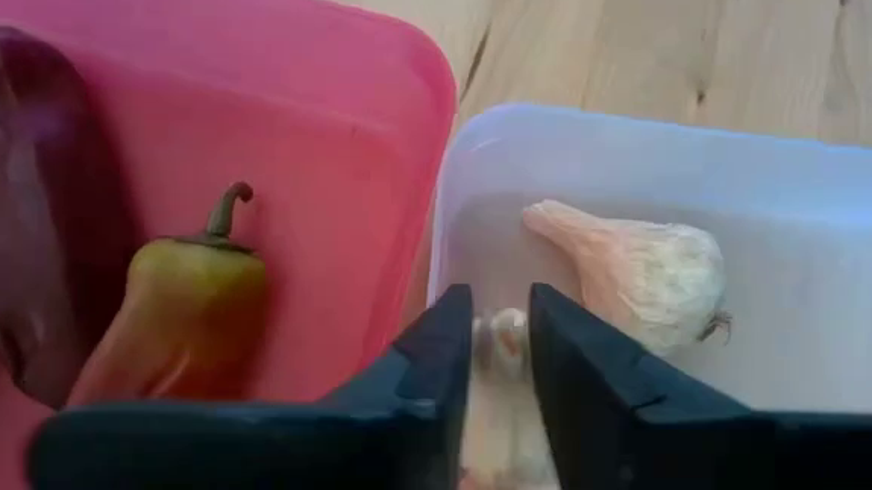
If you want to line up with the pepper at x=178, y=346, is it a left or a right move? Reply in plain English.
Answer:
To grasp the pepper at x=178, y=346, the jaws have to slide left.
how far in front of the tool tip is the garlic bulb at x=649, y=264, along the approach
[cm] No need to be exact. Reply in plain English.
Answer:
The axial distance from the jaws to the garlic bulb at x=649, y=264 is 3 centimetres.
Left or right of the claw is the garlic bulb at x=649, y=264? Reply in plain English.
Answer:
To center on the garlic bulb at x=649, y=264, the arm must translate right.
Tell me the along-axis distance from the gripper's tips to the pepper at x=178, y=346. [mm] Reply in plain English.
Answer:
Along where the gripper points, the separation between its tips and the pepper at x=178, y=346 is 21 millimetres.
